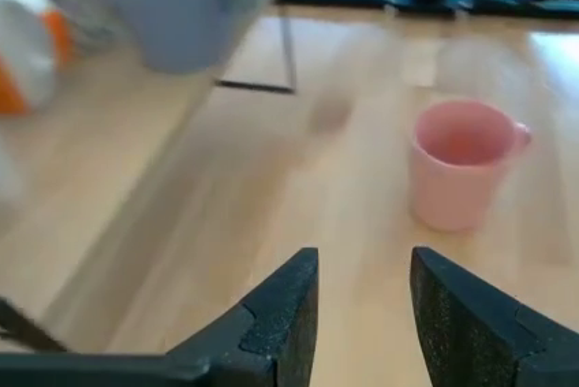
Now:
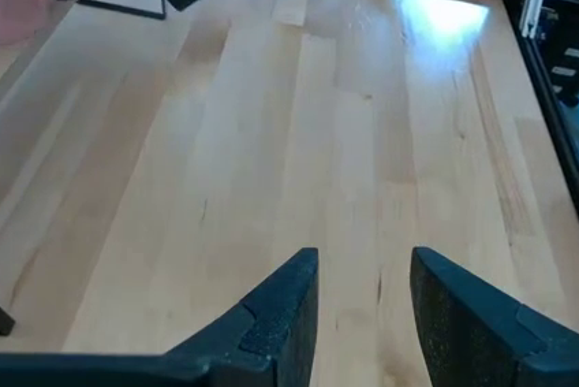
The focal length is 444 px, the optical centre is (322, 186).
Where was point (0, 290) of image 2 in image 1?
hidden
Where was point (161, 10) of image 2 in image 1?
[289, 84]
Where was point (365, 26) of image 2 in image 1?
[502, 80]
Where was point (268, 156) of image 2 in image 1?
[395, 234]
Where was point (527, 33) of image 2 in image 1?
out of view
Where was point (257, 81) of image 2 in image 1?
[384, 150]
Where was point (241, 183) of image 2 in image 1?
[366, 265]
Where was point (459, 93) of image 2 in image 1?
out of view
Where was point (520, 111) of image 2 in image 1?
out of view
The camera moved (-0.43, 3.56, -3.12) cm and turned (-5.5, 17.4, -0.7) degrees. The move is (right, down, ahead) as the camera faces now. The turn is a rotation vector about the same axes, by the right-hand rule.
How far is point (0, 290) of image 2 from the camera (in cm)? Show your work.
Match in image 1: hidden, so can't triangulate
Depth by eye ~ 33.6 cm
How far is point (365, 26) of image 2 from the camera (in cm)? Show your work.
Match in image 1: (502, 80)
Lens distortion: small
Without the rotation = (502, 80) rotated by (5.5, -17.4, 0.7) degrees = (362, 44)
Shift in y = 44 - 26 = 18 px
Pixels from centre = 44 - 186 = -142 px
Depth = (focal length * move down - pixels from centre * move ahead) / shift = (444 * 3.56 - (-142) * (-3.12)) / 18 = (1580.64 - 443.04) / 18 = 1137.6 / 18 = 63.2 cm
